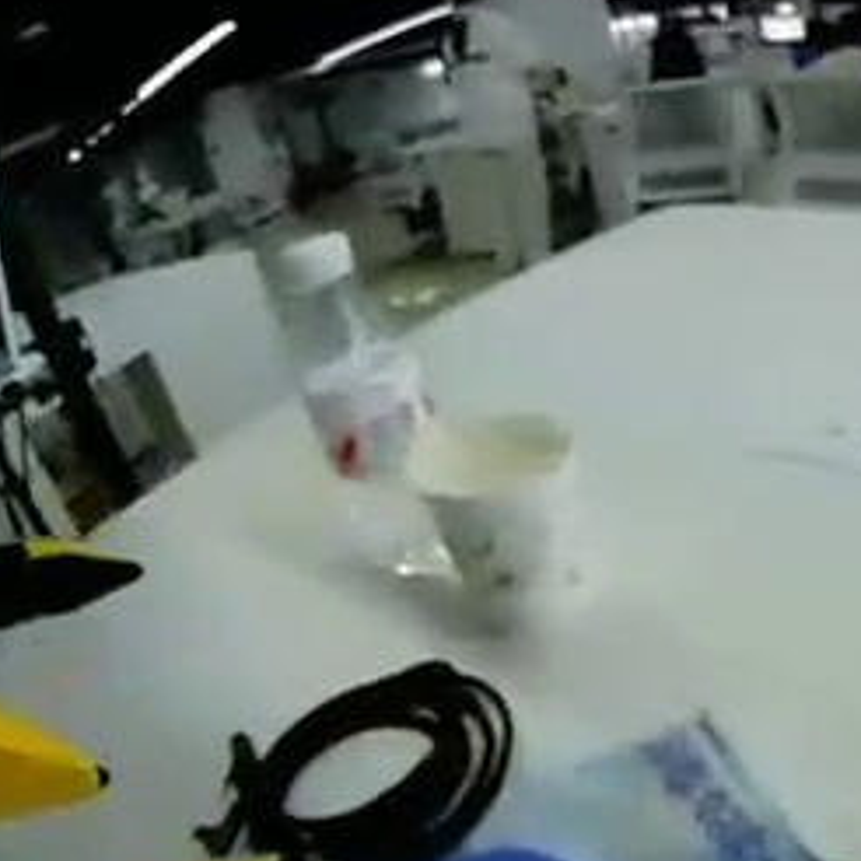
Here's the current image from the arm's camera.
Question: Measured side to side, is the cup larger than 3.9 cm?
1: No
2: Yes
Answer: 2

Question: I'd like the distance from the camera to the cup.
1: 22.7 cm
2: 32.7 cm
Answer: 2

Question: Distance of the bottle @ (362,376) relative to the cup @ (484,463)?
1: 7.0 cm
2: 14.2 cm
Answer: 1

